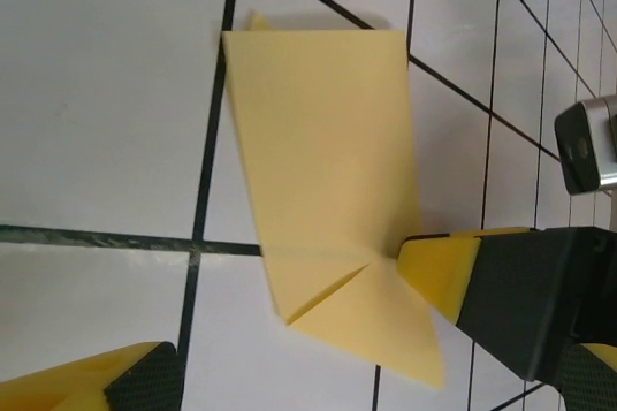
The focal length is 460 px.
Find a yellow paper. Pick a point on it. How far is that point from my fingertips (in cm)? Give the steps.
Where the fingertips would meet: at (373, 364), depth ≈ 9.4 cm
Yellow paper: at (320, 97), depth ≈ 17.8 cm
Ahead = object depth - fingertip depth = 17.8 - 9.4 = 8.4 cm
Right of the fingertips ≈ -1.9 cm
Down from the fingertips ≈ -7.4 cm
Total distance = √(ahead² + right² + down²) = √(8.4² + (-1.9)² + (-7.4)²) = 11.4 cm
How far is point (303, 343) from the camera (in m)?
0.173
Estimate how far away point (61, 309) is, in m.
0.110
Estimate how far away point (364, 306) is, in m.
0.201
